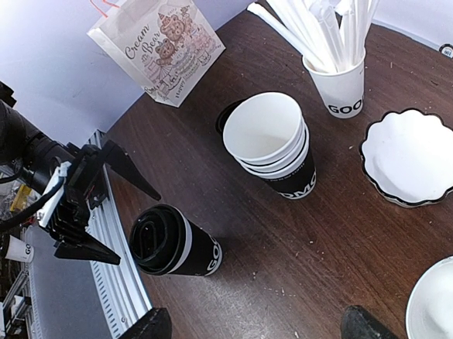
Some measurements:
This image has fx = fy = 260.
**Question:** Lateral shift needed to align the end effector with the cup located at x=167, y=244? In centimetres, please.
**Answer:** 9.6 centimetres to the left or so.

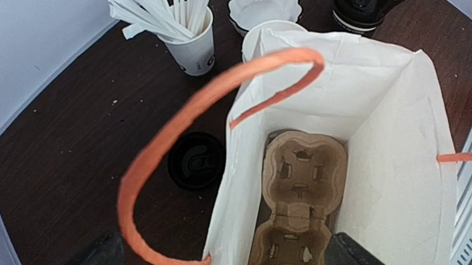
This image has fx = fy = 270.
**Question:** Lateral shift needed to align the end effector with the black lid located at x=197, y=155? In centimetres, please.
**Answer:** 4.2 centimetres to the left or so.

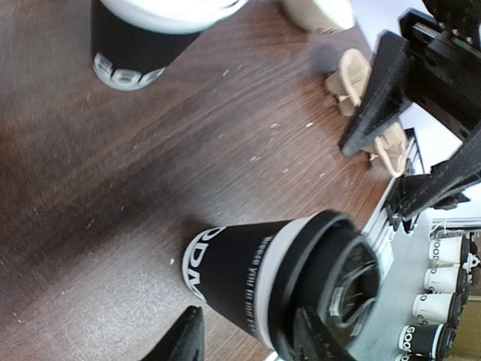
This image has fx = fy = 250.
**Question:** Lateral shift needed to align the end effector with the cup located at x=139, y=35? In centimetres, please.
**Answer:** 5.6 centimetres to the left or so.

